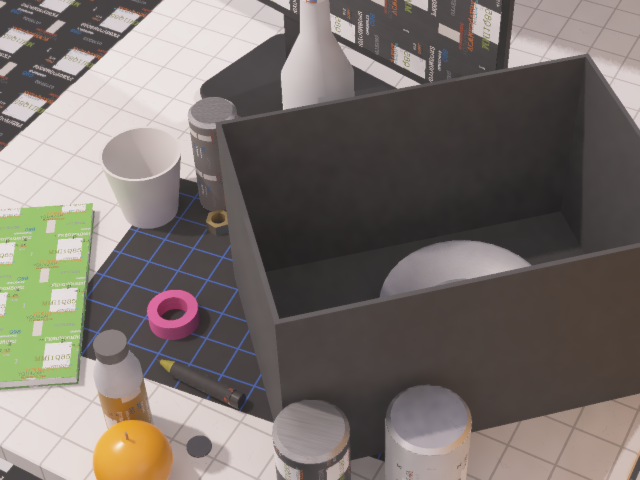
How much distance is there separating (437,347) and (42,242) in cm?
50.9

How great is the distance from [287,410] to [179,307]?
28.0 centimetres

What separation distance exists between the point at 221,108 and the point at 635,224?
45.0 cm

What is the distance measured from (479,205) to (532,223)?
0.072m

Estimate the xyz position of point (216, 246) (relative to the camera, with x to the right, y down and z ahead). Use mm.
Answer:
(-115, 7, 1324)

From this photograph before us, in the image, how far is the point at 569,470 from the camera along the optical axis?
3.644 feet

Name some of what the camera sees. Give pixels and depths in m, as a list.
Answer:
- cup [141,162]: 1.362 m

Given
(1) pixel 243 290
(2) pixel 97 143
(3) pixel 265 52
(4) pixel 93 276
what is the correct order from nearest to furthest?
(1) pixel 243 290
(4) pixel 93 276
(2) pixel 97 143
(3) pixel 265 52

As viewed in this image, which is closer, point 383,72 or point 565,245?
point 565,245

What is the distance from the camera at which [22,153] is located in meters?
1.444

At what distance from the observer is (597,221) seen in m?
1.241

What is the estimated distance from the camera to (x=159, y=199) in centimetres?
131.1

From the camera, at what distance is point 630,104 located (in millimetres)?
1473

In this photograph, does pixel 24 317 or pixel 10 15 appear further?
pixel 10 15

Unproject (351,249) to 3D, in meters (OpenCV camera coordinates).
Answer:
(0.034, 0.010, 1.300)

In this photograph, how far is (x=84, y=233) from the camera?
132.7 cm

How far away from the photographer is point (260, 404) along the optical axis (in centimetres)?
117.3

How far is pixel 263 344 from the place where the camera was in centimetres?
110.0
